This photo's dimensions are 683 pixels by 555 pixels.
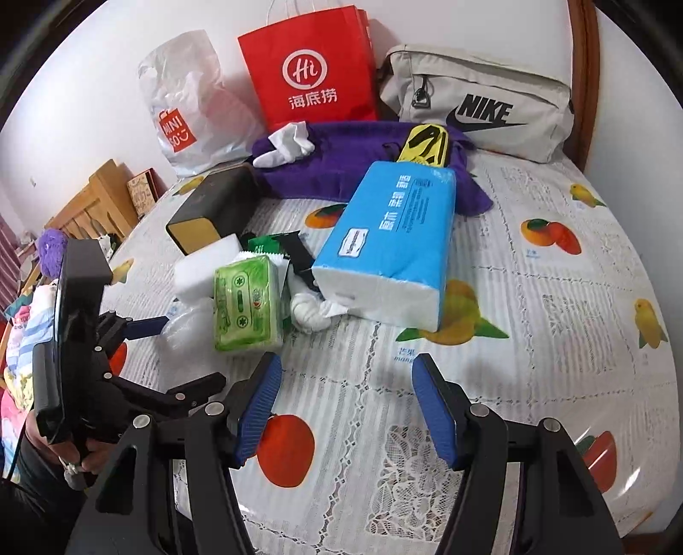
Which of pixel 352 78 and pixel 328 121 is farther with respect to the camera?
pixel 328 121

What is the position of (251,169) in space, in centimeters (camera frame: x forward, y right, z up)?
(31.4, -13.0, 16.5)

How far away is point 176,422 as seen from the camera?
6.8 centimetres

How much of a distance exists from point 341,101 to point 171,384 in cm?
51.1

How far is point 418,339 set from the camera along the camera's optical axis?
0.622 ft

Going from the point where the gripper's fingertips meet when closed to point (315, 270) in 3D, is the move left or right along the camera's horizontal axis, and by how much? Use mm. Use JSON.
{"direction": "left", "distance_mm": 23}

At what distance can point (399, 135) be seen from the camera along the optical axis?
0.396 meters

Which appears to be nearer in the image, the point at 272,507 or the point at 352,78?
the point at 272,507

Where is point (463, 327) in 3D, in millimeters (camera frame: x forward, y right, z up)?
(189, 91, -29)

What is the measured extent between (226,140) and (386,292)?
488 mm

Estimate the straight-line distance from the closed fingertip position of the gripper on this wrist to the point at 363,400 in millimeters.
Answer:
57

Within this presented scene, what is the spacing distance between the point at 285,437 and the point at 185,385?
3.24 inches

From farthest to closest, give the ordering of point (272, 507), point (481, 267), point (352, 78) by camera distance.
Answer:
point (352, 78)
point (481, 267)
point (272, 507)

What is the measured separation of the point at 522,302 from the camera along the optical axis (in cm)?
19.0

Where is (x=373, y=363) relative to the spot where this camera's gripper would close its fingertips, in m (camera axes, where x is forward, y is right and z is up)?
(0.055, 0.018, -0.016)

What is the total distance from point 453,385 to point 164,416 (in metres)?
0.171

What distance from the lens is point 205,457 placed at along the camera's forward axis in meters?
0.052

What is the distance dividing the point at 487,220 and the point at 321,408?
0.252 m

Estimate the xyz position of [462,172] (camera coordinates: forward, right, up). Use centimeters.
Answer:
(25.8, 13.2, 13.5)

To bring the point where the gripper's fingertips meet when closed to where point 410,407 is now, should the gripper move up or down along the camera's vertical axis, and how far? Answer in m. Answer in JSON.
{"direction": "down", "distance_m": 0.042}

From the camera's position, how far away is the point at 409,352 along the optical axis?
0.606 feet

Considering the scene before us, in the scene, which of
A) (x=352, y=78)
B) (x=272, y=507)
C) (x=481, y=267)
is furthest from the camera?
(x=352, y=78)

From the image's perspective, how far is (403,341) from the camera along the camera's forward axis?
19.0 cm

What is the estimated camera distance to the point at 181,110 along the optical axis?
13.47 inches

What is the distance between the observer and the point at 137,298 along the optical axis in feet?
0.910

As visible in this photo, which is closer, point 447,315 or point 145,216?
point 447,315

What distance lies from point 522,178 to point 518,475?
37.5 centimetres
